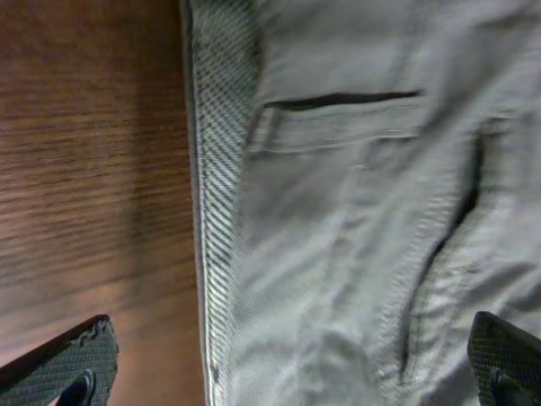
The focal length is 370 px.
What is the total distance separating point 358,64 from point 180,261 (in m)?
0.085

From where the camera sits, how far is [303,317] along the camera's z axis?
15.2 cm

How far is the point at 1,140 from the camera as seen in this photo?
83 mm

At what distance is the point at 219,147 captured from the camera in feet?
0.349

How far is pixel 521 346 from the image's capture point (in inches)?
2.81

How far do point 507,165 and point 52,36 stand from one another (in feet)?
0.644

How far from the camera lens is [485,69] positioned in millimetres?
145

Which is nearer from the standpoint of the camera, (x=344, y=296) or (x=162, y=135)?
(x=162, y=135)

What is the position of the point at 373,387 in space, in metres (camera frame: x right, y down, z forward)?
(0.060, 0.108, 0.209)

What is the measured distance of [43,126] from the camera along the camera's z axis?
0.281 feet

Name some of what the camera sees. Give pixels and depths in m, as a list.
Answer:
- striped waistband (220, 169): 0.110 m
- shorts (407, 203): 0.156 m

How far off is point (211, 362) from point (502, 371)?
0.099 meters

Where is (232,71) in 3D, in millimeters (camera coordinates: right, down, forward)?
(-10, -35, 99)

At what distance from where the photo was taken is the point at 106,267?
0.107 metres

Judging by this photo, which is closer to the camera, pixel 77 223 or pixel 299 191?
pixel 77 223

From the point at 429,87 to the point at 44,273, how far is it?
0.459 ft

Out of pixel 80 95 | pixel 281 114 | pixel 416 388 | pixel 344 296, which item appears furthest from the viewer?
pixel 416 388

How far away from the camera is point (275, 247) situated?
0.129 meters
